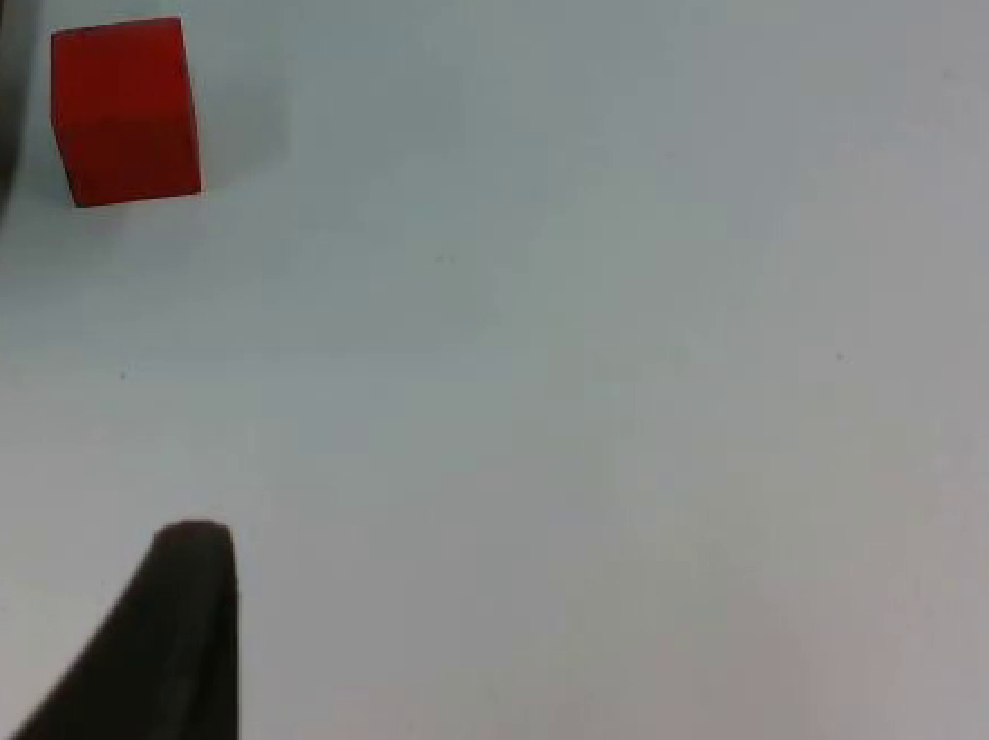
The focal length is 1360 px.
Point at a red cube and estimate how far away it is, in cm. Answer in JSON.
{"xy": [121, 97], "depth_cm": 48.4}
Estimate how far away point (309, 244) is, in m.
0.50
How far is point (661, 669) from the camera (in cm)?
39.3
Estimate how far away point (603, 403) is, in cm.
45.0
